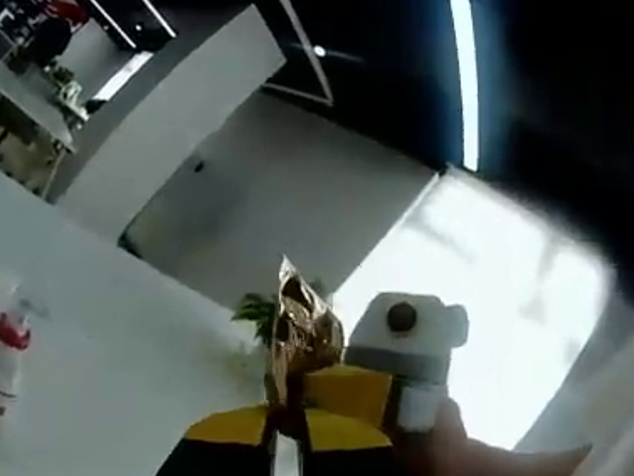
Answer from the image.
[request] the depth at the crinkled gold wrapper at pixel <301, 322>?
(1) 1.7 ft (2) 0.2 ft (3) 0.8 ft (4) 0.4 ft
[reply] 4
[request] The point at <577, 246> is how far from the camera?
(1) 7.4 ft (2) 11.2 ft
[reply] 1
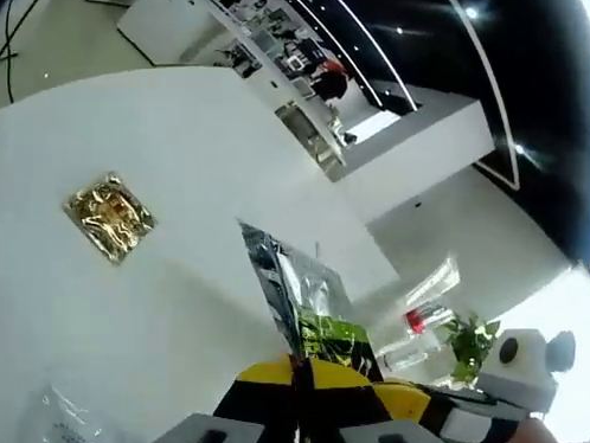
[request] the depth at the point at <450, 179>?
(1) 10.5 ft (2) 5.1 ft
[reply] 1
[request] The point at <104, 152> is how far from the camera?
(1) 1.0 ft (2) 0.3 ft (3) 0.5 ft (4) 1.9 ft
[reply] 3
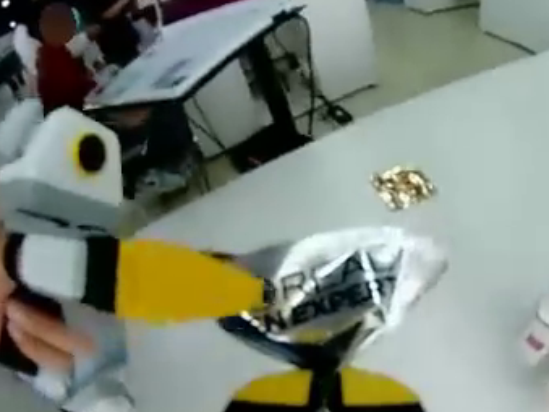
[request] the depth at the crinkled silver foil sachet at pixel <342, 286>?
(1) 0.4 ft (2) 0.2 ft
[reply] 1
[request] The point at <383, 33> is how far from the camera?
(1) 3.2 ft (2) 5.5 ft (3) 9.5 ft
[reply] 3
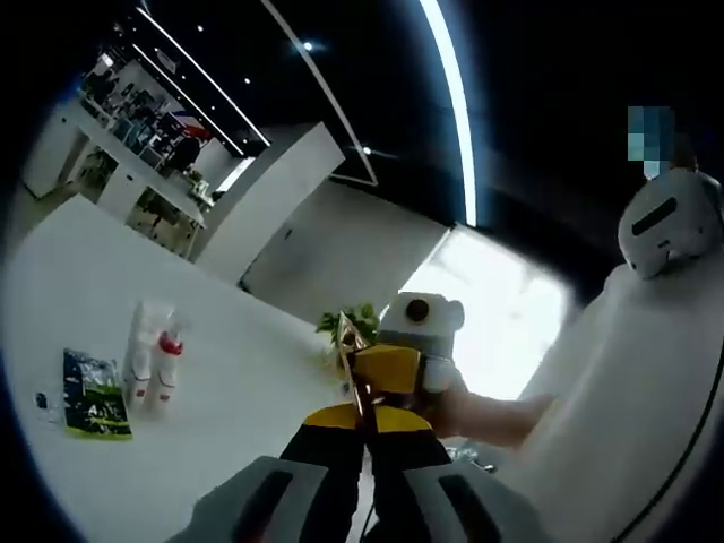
[request] the depth at the white table at pixel <225, 373>?
(1) 2.4 ft (2) 1.7 ft
[reply] 2
[request] The point at <343, 414> is how far from the camera?
(1) 0.4 ft (2) 0.2 ft (3) 0.3 ft (4) 0.6 ft
[reply] 3
